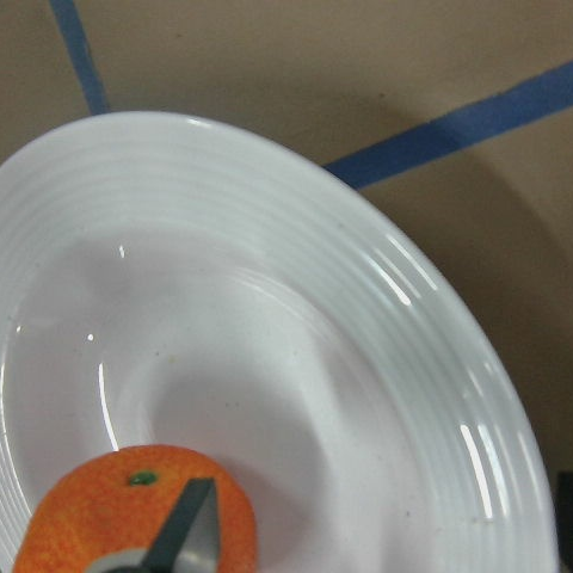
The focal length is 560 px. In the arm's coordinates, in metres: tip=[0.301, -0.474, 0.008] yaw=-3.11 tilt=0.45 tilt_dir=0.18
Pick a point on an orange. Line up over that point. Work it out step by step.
Orange: at (97, 513)
Where the gripper would land: (385, 483)
Error right in the picture: about -0.069 m
Error up in the picture: about -0.002 m
Picture right, in the arm's axes = (cos(yaw), sin(yaw)) = (cos(-3.11), sin(-3.11)) = (-1.000, -0.032)
Picture up, in the arm's axes = (-sin(yaw), cos(yaw)) = (0.032, -1.000)
Move = error right * picture right + error up * picture up = -0.069 * (-1.000, -0.032) + (-0.002) * (0.032, -1.000) = (0.069, 0.004) m
Goal = tip + move = (0.301, -0.474) + (0.069, 0.004) = (0.370, -0.470) m
Distance to move = sqrt(0.069^2 + 0.004^2) = 0.069 m
Lined up before the move (within 0.02 m)? 0.069 >= 0.02, so no
